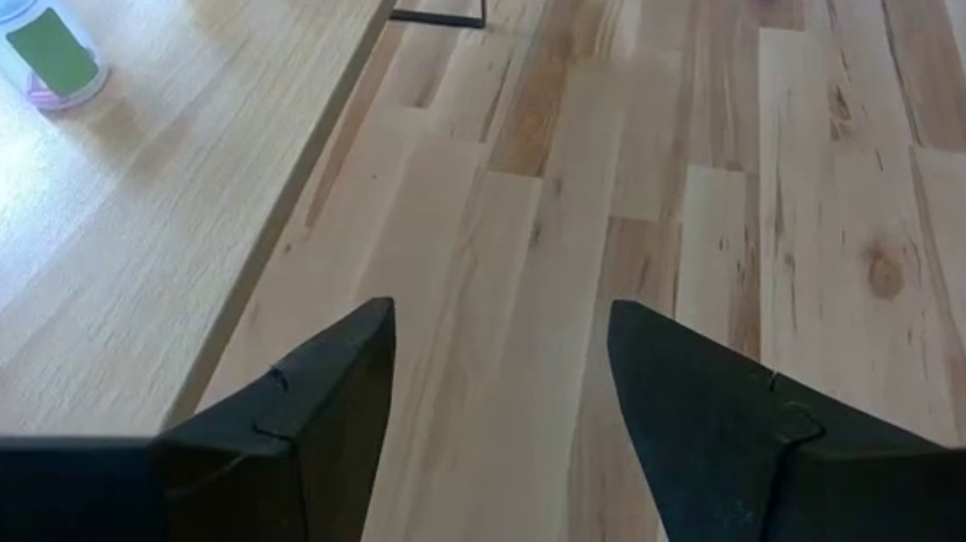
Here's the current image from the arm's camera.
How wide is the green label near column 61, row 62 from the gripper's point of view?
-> 1.8 cm
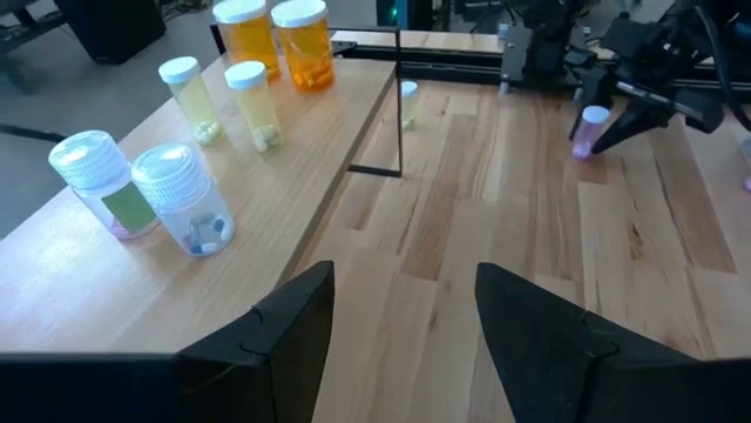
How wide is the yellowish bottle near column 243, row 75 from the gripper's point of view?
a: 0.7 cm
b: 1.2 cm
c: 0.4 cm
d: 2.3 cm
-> d: 2.3 cm
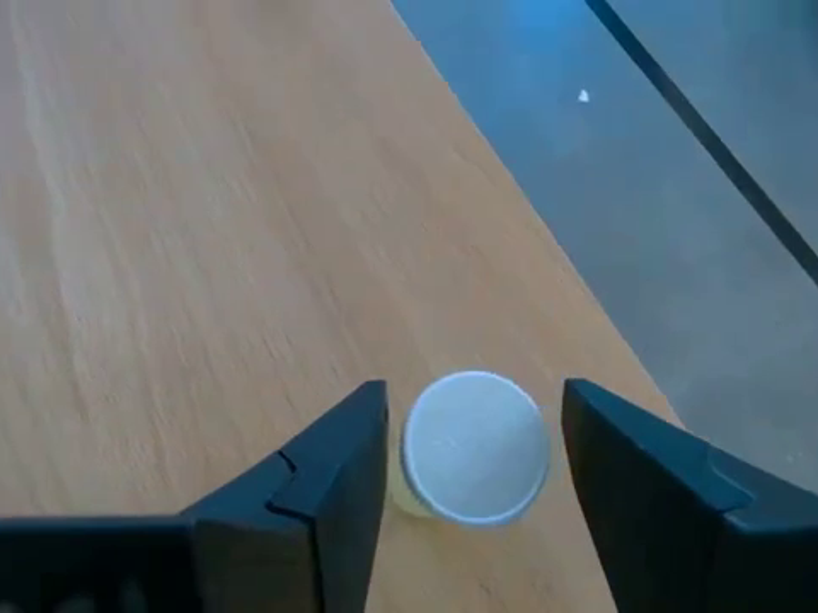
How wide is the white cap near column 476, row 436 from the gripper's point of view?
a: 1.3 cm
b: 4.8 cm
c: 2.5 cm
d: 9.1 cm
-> c: 2.5 cm
